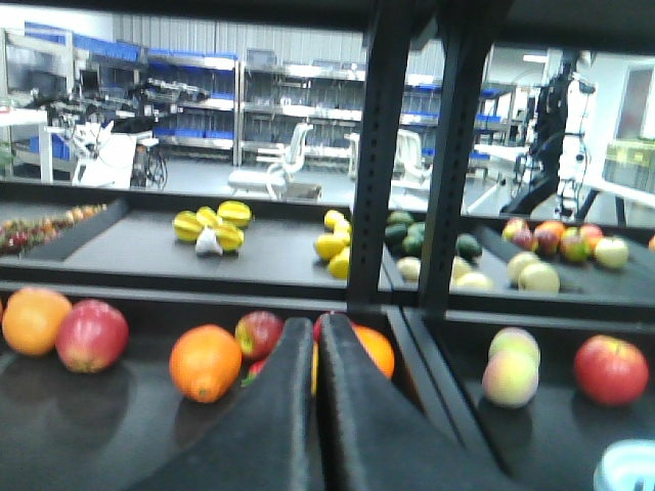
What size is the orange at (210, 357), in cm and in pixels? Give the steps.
True span: about 9.7 cm
Opposite edges: (179, 389), (233, 335)
Span in the image = sqrt((233 - 179)^2 + (389 - 335)^2) = 76 px
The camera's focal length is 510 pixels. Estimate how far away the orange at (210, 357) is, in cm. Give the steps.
Depth = focal length * true span / span in the image = 510 * 9.7 / 76 = 65.1 cm
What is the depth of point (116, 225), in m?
1.435
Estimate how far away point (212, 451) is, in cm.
6.3
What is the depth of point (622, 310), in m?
0.960
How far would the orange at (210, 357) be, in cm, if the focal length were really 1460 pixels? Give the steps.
Depth = focal length * true span / span in the image = 1460 * 9.7 / 76 = 186.3 cm
